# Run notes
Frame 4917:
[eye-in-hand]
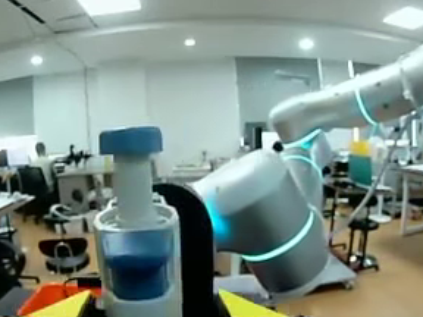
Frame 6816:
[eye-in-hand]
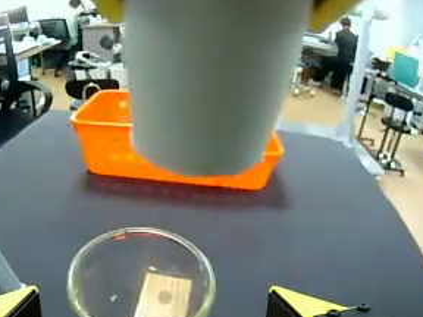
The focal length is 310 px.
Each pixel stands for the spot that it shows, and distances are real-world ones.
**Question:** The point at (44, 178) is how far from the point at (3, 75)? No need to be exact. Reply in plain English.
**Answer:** Straight line: 1.3 m.

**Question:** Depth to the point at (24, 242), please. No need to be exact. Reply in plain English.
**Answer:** Estimated at 0.3 m.

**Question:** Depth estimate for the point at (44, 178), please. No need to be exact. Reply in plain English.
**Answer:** The camera is 0.4 m from the point at (44, 178).

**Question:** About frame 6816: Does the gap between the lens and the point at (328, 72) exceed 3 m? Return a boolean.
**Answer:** True

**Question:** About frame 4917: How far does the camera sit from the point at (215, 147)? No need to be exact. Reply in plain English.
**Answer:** I'd estimate 5.4 m.

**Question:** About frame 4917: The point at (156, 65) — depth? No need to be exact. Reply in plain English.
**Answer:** The camera is 5.2 m from the point at (156, 65).

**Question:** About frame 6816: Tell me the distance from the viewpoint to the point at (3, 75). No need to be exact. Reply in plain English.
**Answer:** About 1.3 m from the camera.

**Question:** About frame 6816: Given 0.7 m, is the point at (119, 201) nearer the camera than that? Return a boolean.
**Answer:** True

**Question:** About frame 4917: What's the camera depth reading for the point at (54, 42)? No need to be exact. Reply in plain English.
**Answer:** The camera is 3.5 m from the point at (54, 42).

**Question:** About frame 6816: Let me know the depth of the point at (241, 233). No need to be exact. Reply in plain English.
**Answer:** About 0.4 m.

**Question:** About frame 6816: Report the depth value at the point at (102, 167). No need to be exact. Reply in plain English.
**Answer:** Its depth is about 0.4 m.

